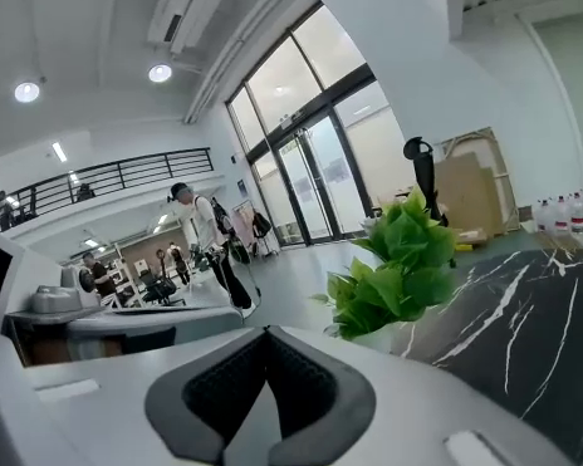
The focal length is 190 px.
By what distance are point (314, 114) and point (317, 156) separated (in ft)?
2.62

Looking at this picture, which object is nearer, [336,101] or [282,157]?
[336,101]

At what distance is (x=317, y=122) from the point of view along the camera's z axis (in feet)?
10.96

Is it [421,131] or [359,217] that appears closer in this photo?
[421,131]

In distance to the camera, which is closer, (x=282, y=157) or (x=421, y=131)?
(x=421, y=131)

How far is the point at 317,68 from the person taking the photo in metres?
2.83

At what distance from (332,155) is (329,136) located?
1.161 ft

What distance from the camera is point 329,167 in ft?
11.63

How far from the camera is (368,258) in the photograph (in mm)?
2624

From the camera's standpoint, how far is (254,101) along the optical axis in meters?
3.92

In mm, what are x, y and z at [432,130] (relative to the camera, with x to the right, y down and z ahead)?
(1896, -1353, 2067)

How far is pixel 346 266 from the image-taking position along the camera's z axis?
2.60 m

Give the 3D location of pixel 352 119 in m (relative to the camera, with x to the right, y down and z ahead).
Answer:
(1.077, -1.937, 2.961)

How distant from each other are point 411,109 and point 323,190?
2.09 metres

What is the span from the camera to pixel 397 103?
221.7 centimetres

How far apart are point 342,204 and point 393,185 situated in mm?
1037

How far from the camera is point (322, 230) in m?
4.12
